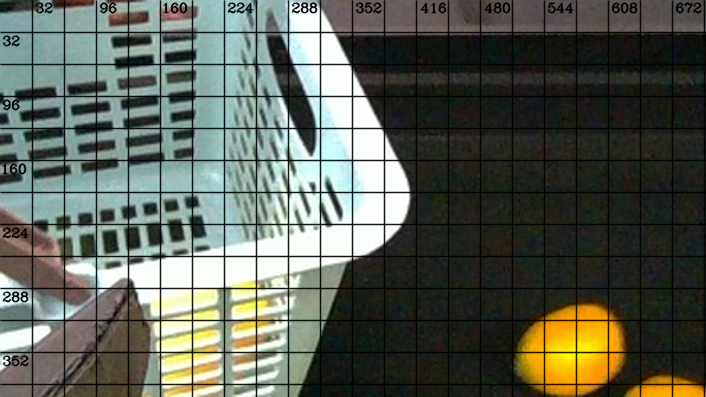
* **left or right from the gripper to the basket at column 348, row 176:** left
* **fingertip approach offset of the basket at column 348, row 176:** 0.211 meters
